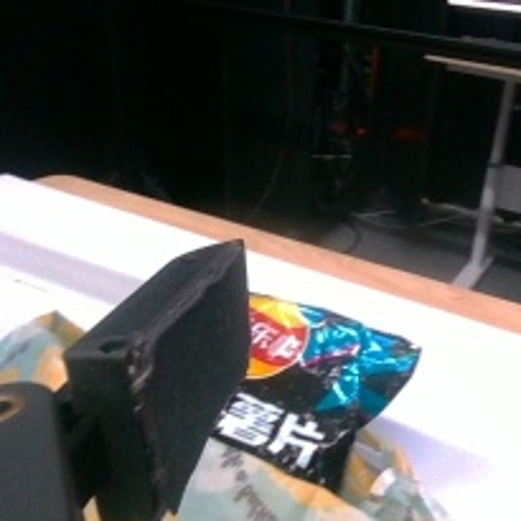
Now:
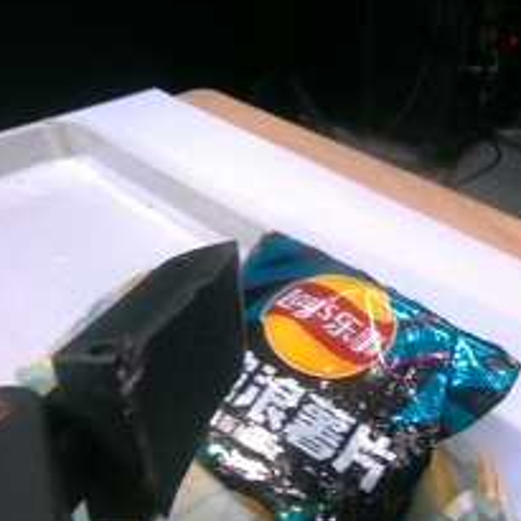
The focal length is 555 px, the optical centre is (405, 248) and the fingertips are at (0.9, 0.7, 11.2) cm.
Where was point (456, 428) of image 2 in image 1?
[371, 412]
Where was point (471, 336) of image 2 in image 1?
[375, 332]
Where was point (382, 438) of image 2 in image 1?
[309, 423]
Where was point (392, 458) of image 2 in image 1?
[321, 438]
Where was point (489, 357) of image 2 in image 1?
[392, 347]
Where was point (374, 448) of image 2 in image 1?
[304, 431]
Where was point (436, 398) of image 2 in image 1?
[351, 386]
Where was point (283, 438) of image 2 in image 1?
[218, 432]
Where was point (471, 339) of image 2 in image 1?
[375, 334]
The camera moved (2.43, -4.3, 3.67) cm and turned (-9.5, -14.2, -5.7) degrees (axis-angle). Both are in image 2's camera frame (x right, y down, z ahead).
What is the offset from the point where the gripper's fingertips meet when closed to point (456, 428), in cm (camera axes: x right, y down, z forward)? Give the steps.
Same point in image 1: (371, 412)
Lens distortion: small
With the camera's turn undone = (371, 412) rotated by (9.5, 14.2, 5.7) degrees = (497, 320)
Shift in y = 320 - 428 = -108 px
Pixels from centre = 320 - 248 = 72 px
Depth = (focal length * move down - pixels from centre * move ahead) / shift = (555 * (-4.3) - 72 * 3.67) / (-108) = (-2386.5 - 264.24) / (-108) = -2650.74 / (-108) = 24.5 cm
Right of the camera = (x - centre x) * depth / focal length = (456 - 405) * 24.5 / 555 = 2.3 cm
Down from the camera = (y - centre y) * depth / focal length = (428 - 248) * 24.5 / 555 = 7.9 cm
From the fingertips = (right, down, depth) - fingertips = (2.3, 7.9, 24.5) - (0.9, 0.7, 11.2) = (1.4, 7.2, 13.3) cm
Between the fingers? no
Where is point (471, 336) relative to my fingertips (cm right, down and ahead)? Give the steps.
Same point in image 1: (375, 332)
Lens distortion: small
With the camera's turn undone = (375, 332) rotated by (9.5, 14.2, 5.7) degrees = (510, 243)
Shift in y = 243 - 336 = -93 px
Pixels from centre = 243 - 248 = -5 px
Depth = (focal length * move down - pixels from centre * move ahead) / shift = (555 * (-4.3) - (-5) * 3.67) / (-93) = (-2386.5 - (-18.35)) / (-93) = -2368.15 / (-93) = 25.5 cm
Right of the camera = (x - centre x) * depth / focal length = (471 - 405) * 25.5 / 555 = 3.0 cm
Down from the camera = (y - centre y) * depth / focal length = (336 - 248) * 25.5 / 555 = 4.0 cm
From the fingertips = (right, down, depth) - fingertips = (3.0, 4.0, 25.5) - (0.9, 0.7, 11.2) = (2.1, 3.3, 14.3) cm
Between the fingers? no
